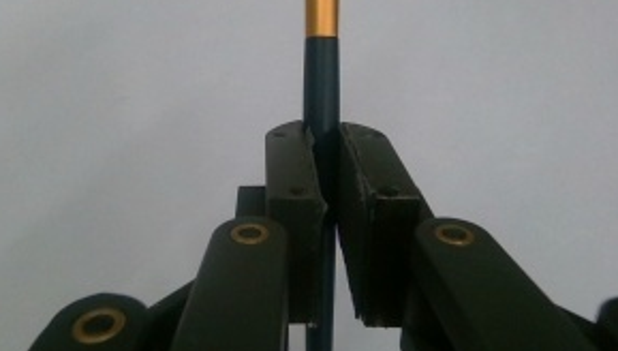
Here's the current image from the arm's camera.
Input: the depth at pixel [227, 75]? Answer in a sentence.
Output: Judging by eye, pixel [227, 75] is 0.196 meters from the camera.
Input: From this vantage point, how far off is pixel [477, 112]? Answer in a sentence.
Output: From the lens, pixel [477, 112] is about 0.214 meters away.
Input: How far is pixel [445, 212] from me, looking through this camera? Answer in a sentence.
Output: The estimated depth of pixel [445, 212] from the camera is 0.195 meters.
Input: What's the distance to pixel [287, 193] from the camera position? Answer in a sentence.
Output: The distance between the lens and pixel [287, 193] is 0.076 meters.
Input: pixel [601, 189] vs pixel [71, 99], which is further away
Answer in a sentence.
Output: Out of pixel [601, 189] and pixel [71, 99], the one further from the camera is pixel [601, 189].
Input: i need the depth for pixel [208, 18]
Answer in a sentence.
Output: Measured from the camera, pixel [208, 18] is 0.204 meters away.
